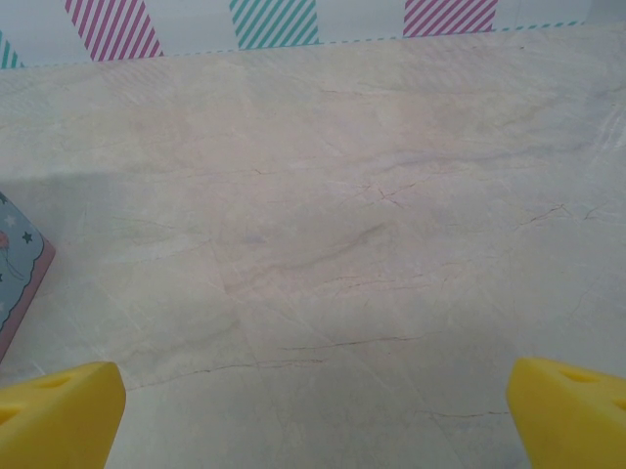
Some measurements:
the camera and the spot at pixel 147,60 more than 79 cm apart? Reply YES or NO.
NO.
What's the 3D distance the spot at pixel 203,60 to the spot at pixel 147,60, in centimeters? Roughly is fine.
7 cm.
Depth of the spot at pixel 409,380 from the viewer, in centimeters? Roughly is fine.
16 cm.
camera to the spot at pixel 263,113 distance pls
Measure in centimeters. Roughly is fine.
31 cm.
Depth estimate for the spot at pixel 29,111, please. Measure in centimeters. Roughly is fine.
36 cm.
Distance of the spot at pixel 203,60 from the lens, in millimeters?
389 mm.
